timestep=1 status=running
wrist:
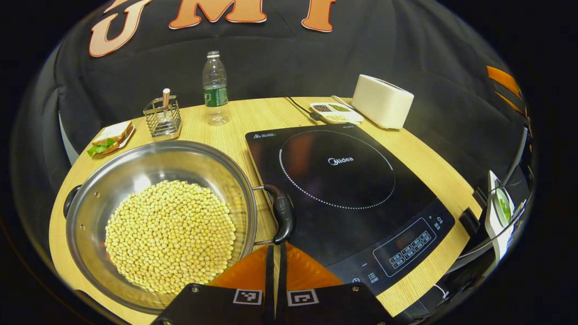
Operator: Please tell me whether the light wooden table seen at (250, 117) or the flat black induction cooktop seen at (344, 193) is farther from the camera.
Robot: the light wooden table
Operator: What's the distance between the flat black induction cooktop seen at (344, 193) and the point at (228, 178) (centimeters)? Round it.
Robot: roughly 15cm
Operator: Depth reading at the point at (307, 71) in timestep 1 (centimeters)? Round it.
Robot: roughly 69cm
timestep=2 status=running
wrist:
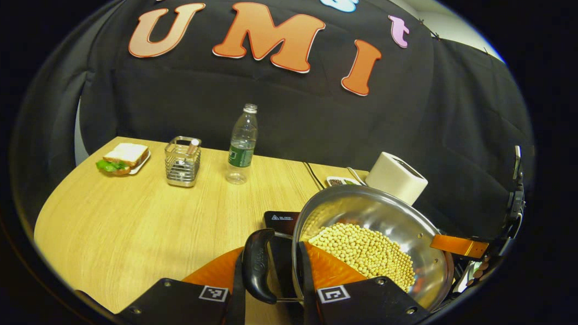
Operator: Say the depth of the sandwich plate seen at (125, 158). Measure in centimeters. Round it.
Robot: roughly 30cm
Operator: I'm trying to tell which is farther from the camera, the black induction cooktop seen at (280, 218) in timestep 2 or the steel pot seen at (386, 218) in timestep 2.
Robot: the black induction cooktop
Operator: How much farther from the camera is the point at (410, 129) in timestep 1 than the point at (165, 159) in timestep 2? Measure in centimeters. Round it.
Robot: 51cm
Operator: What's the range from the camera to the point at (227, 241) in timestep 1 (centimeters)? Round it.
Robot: roughly 18cm
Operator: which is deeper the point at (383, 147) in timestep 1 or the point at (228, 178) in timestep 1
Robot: the point at (383, 147) in timestep 1
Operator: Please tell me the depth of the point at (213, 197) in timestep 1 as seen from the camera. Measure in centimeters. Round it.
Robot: roughly 23cm
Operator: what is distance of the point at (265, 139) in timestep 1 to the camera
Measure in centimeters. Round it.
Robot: roughly 31cm
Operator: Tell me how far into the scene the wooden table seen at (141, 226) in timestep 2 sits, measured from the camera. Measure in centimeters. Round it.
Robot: roughly 22cm
